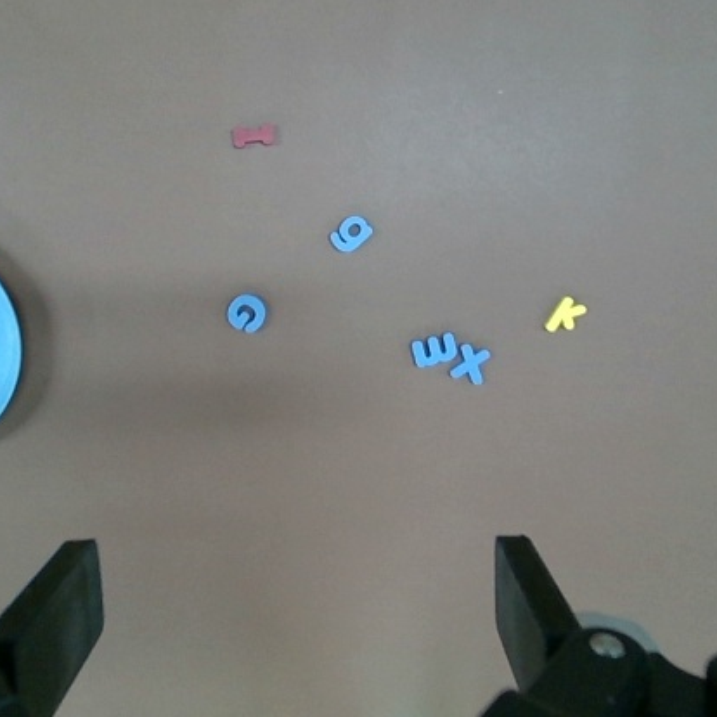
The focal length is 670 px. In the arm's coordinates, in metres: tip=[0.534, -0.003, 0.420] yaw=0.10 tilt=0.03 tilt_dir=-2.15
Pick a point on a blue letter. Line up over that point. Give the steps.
Blue letter: at (437, 352)
Going straight down, the gripper lands at: (335, 305)
Offset right in the picture ≈ 0.087 m
Offset up in the picture ≈ -0.042 m
Picture right, in the arm's axes = (cos(yaw), sin(yaw)) = (cos(0.10), sin(0.10)) = (0.995, 0.100)
Picture up, in the arm's axes = (-sin(yaw), cos(yaw)) = (-0.100, 0.995)
Move = offset right × picture right + offset up × picture up = 0.087 × (0.995, 0.100) + (-0.042) × (-0.100, 0.995) = (0.091, -0.033) m
New position = tip + move = (0.534, -0.003) + (0.091, -0.033) = (0.625, -0.036) m
Length of the move = √(0.091² + (-0.033)²) = 0.097 m
Already lined up (within 0.02 m)? 0.097 ≥ 0.02, so no
